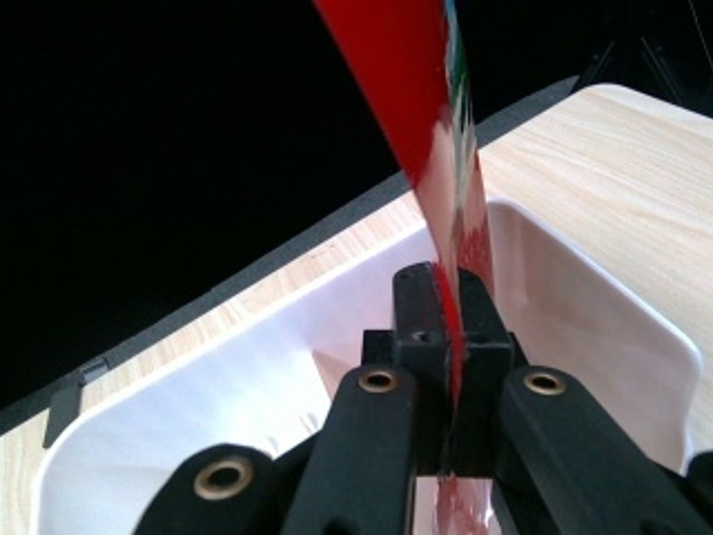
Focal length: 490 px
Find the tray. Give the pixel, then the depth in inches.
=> x=602, y=335, 7.9 inches
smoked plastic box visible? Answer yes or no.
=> No
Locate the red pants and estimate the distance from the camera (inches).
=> I can't find the red pants in this picture.
